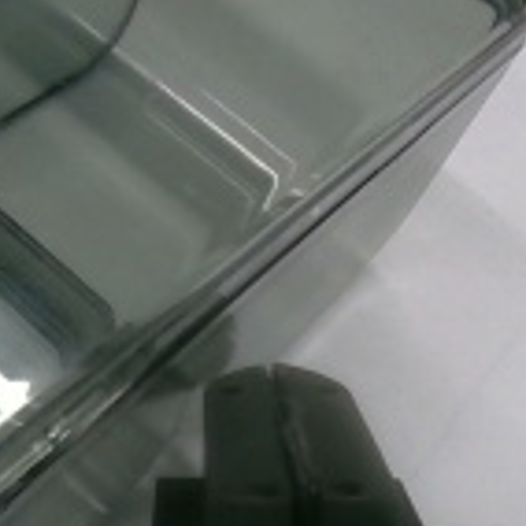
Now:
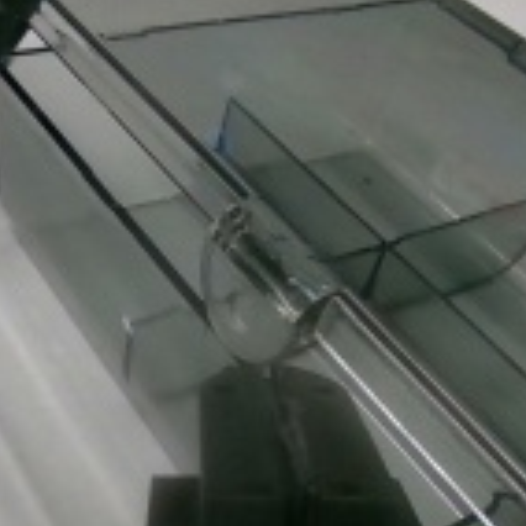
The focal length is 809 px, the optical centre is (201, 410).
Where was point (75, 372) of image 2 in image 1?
out of view
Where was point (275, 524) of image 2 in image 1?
on the gripper
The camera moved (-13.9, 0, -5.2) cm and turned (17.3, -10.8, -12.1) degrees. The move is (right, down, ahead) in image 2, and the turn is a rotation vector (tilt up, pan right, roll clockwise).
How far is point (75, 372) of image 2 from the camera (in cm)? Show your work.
In image 1: out of view, so can't triangulate
Estimated depth ≈ 16.7 cm
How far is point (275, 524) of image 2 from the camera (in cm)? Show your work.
In image 1: it moves with the camera, so can't triangulate
Estimated depth ≈ 7.8 cm
